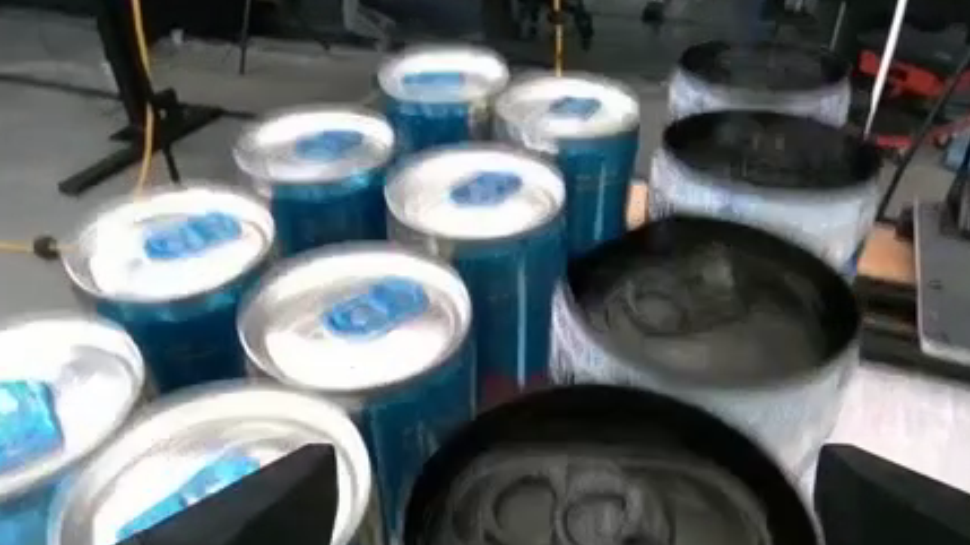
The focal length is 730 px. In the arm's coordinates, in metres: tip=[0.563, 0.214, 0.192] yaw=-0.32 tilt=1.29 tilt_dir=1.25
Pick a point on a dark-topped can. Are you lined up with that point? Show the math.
Dark-topped can: pixel (598, 525)
Going straight down, the gripper lands at: (569, 474)
Offset right in the picture ≈ 0.002 m
Offset up in the picture ≈ -0.014 m
Picture right, in the arm's axes = (cos(yaw), sin(yaw)) = (cos(-0.32), sin(-0.32)) = (0.949, -0.315)
Picture up, in the arm's axes = (-sin(yaw), cos(yaw)) = (0.315, 0.949)
Move = offset right * picture right + offset up * picture up = 0.002 * (0.949, -0.315) + (-0.014) * (0.315, 0.949) = (-0.003, -0.014) m
Goal = tip + move = (0.563, 0.214) + (-0.003, -0.014) = (0.560, 0.200) m
Length of the move = sqrt((-0.003)^2 + (-0.014)^2) = 0.014 m
Lined up (within 0.02 m)? 0.014 < 0.02, so yes
